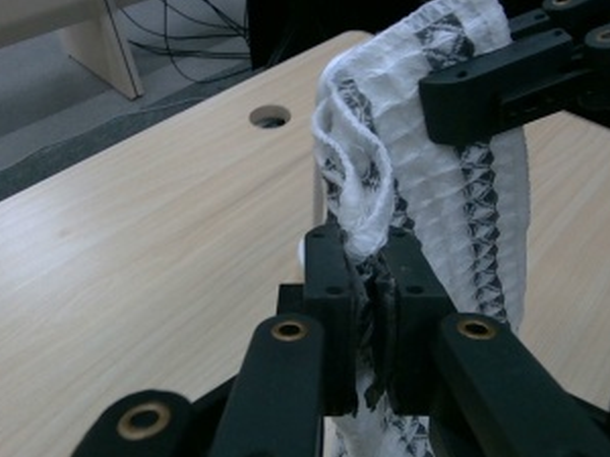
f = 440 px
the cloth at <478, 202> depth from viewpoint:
0.146 meters
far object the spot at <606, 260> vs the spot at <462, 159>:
the spot at <606, 260>
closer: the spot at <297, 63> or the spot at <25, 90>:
the spot at <297, 63>
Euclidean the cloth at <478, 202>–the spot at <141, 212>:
0.346 meters
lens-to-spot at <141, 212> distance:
0.419 meters
